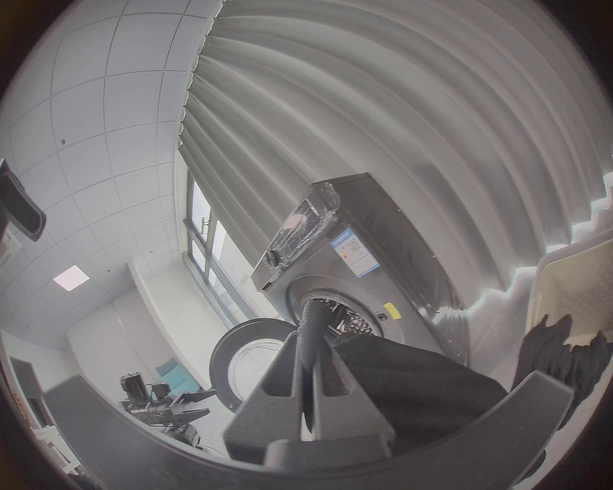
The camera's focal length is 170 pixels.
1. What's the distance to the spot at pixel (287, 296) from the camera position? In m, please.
I'd estimate 0.62 m.
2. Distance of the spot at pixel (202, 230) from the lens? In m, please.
That's 2.39 m.
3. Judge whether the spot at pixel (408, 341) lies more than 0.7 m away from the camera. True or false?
False.
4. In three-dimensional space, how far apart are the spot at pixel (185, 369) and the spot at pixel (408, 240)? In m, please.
Straight line: 4.26 m.
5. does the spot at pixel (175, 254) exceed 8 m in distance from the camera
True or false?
False.
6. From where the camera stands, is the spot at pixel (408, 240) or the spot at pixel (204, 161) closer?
the spot at pixel (408, 240)
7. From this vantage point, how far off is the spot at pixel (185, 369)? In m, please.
Estimated at 2.39 m.
